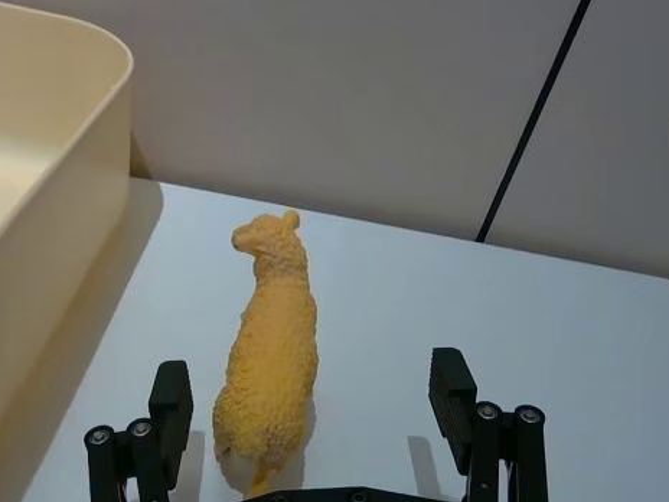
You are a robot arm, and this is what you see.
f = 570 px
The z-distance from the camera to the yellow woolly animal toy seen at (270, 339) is 6.9 inches.
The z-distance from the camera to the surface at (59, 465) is 7.5 inches.
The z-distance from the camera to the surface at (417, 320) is 11.0 inches.
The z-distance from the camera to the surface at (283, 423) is 6.4 inches.
